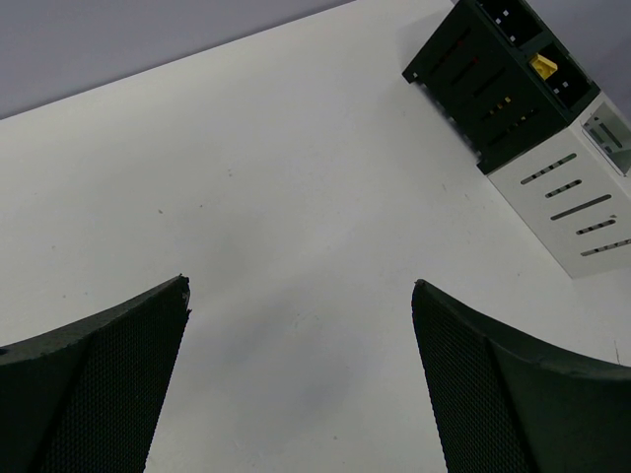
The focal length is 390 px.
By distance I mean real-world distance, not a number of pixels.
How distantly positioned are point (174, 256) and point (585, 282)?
1.814 ft

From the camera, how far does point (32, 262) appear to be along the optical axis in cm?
31.9

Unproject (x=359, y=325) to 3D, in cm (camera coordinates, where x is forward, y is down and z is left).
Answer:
(40.3, 9.1, -4.7)

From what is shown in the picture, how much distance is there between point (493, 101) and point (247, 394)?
0.44m

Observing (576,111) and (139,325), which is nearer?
(139,325)

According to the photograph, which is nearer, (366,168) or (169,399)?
(169,399)

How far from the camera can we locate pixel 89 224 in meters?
0.34

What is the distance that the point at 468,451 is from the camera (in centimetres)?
9.3

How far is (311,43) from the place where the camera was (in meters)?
0.51

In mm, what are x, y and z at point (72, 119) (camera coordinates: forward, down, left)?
(368, -115, 233)

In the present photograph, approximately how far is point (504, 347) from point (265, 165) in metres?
0.37

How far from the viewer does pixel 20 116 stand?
1.154ft

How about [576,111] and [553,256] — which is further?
[553,256]

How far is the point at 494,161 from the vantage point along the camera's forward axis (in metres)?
0.52

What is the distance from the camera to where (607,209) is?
0.45 m

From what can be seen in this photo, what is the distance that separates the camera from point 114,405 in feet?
0.31

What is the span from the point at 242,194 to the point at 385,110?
24.0 centimetres
